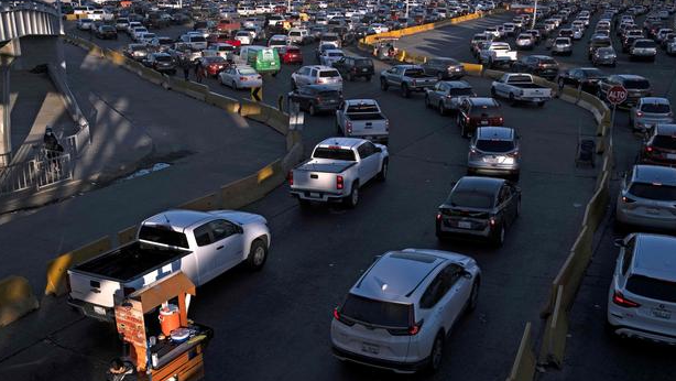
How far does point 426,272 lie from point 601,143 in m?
16.7

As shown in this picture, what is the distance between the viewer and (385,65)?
48.7m

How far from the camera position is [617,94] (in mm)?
22831

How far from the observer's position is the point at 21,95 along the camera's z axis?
36198 millimetres

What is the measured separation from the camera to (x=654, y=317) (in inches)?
388

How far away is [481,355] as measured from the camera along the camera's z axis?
1020 cm

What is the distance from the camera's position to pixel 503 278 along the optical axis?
13.2 m

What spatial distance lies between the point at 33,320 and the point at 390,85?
2849 cm

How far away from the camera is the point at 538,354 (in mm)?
10120

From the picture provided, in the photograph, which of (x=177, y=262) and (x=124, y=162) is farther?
(x=124, y=162)

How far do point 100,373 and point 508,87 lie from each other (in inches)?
1107

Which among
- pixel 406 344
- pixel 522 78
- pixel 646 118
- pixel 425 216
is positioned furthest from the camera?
pixel 522 78

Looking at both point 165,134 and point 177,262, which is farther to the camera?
point 165,134

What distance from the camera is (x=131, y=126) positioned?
98.0 ft

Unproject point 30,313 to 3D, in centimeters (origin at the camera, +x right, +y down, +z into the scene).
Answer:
(-563, 225, 1189)

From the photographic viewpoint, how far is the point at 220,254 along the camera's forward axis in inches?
495

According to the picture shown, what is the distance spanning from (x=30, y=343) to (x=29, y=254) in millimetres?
4588

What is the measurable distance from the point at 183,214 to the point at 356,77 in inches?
1194

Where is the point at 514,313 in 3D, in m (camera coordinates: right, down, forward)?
(3.15, 2.19, 11.64)

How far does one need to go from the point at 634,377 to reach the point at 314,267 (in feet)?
21.5

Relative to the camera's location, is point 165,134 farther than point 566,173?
Yes

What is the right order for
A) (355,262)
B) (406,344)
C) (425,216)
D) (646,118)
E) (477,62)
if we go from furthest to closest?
(477,62) > (646,118) > (425,216) > (355,262) > (406,344)

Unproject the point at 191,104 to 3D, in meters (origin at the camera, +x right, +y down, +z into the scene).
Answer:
(-7.85, -4.62, 34.71)
